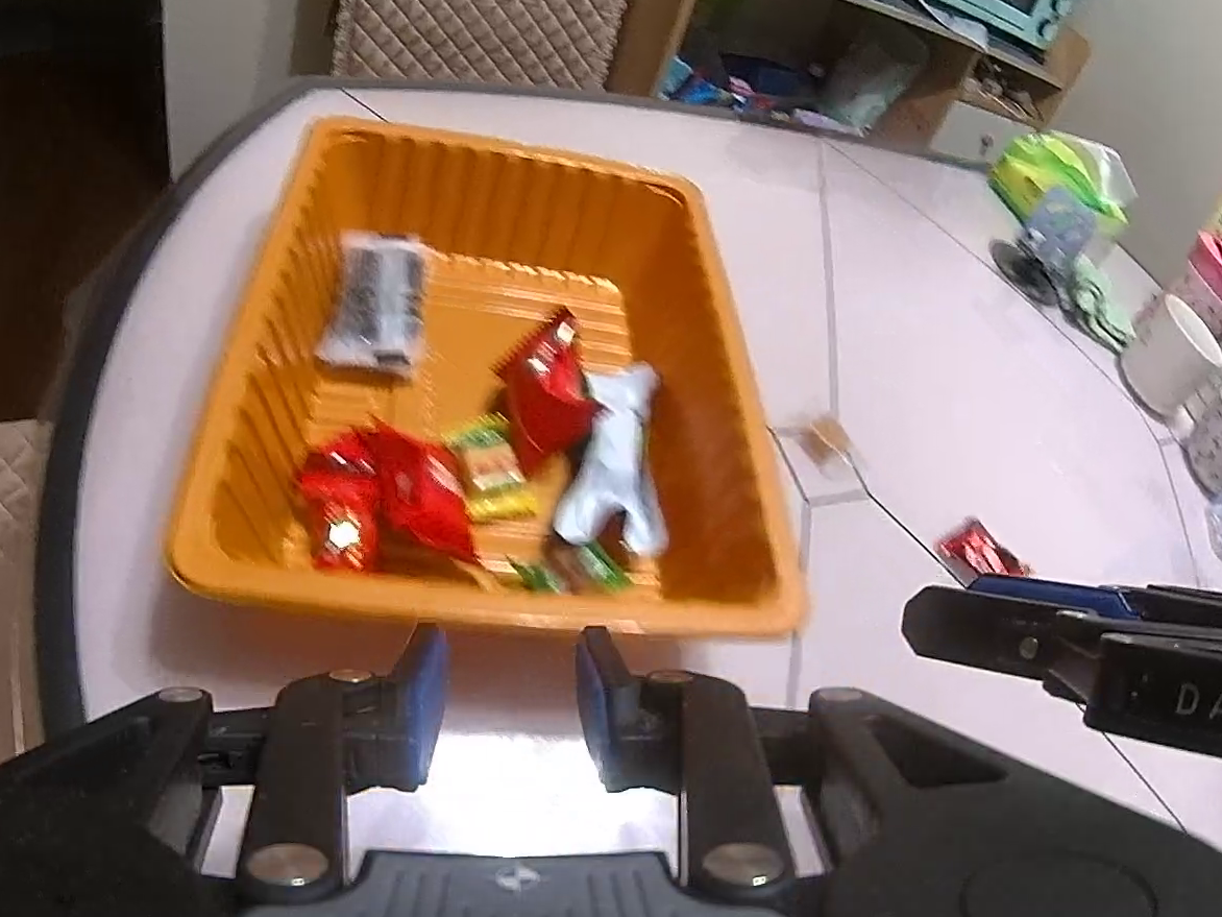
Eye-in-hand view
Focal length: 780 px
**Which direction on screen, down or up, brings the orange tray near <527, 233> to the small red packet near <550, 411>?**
down

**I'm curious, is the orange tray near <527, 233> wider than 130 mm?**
yes

